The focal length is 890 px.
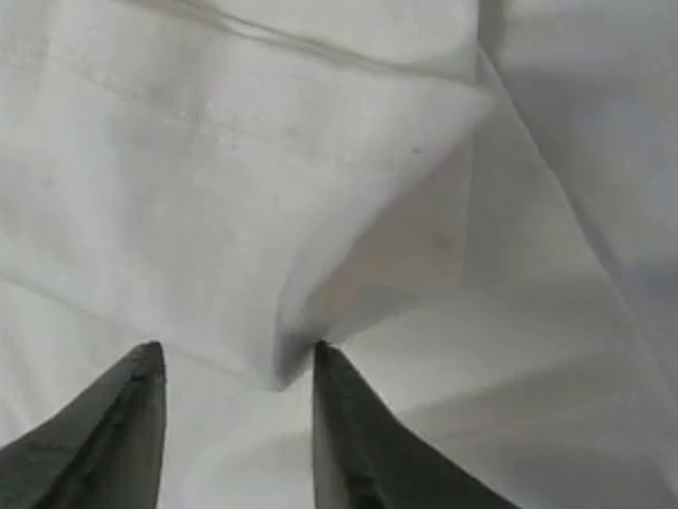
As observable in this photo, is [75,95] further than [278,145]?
Yes

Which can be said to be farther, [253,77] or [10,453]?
[253,77]

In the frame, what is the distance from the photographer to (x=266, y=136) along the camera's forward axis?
0.176 meters

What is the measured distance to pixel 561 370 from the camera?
0.543ft

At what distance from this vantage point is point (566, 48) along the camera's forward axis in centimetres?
15.3

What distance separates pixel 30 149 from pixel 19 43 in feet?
0.083

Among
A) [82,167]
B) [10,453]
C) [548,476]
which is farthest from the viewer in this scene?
[82,167]

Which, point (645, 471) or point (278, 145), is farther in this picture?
point (278, 145)

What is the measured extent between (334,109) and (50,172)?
7.4cm

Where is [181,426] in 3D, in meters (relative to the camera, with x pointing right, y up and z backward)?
(-0.039, -0.043, -0.218)

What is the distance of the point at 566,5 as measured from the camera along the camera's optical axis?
0.496 ft

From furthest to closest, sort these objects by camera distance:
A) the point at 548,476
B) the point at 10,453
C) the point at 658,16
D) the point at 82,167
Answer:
1. the point at 82,167
2. the point at 548,476
3. the point at 658,16
4. the point at 10,453

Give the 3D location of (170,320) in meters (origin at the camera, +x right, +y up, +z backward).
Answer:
(-0.036, -0.014, -0.185)

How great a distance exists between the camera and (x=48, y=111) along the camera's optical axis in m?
0.201

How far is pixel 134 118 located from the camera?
19.0 centimetres

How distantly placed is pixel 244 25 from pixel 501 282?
0.072m

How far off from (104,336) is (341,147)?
0.090 meters

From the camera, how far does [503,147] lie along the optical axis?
162mm

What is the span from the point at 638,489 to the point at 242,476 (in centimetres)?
9.5

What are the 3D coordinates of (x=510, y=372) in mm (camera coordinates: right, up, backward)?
(32, -22, -171)

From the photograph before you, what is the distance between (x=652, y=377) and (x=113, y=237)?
0.113m

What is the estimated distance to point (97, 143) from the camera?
7.66 inches

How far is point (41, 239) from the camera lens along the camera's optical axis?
0.202 m
